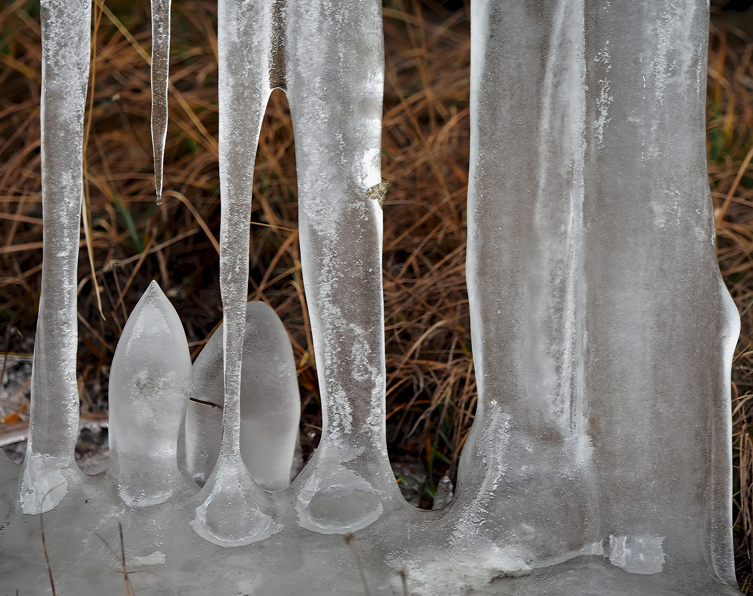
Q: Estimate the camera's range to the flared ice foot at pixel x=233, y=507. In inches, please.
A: Maybe 19.4 in.
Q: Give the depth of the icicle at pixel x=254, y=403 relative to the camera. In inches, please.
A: Maybe 21.3 in.
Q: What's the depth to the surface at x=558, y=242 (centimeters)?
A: Looks like 49.2 cm.
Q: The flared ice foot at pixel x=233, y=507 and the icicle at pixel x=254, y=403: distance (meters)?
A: Around 0.069 m, point to point.
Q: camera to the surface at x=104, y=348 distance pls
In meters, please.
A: That's 0.705 m.
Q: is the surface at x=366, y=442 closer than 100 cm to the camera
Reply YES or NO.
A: YES.
